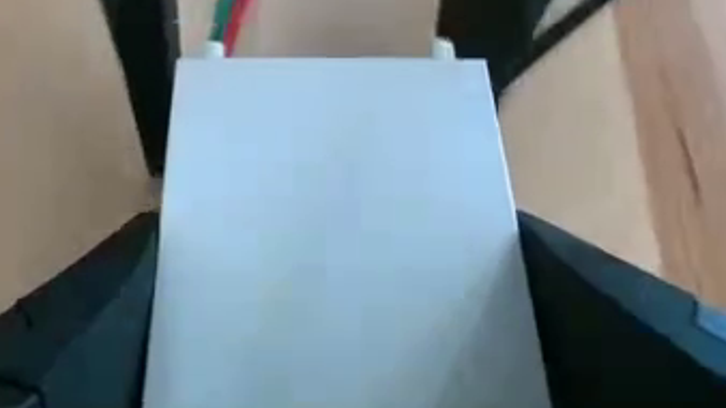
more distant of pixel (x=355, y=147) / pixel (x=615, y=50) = pixel (x=615, y=50)
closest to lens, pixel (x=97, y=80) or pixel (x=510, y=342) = pixel (x=510, y=342)
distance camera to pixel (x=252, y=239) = 0.095 metres
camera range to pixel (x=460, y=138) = 0.106 metres
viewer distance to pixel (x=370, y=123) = 0.105 metres
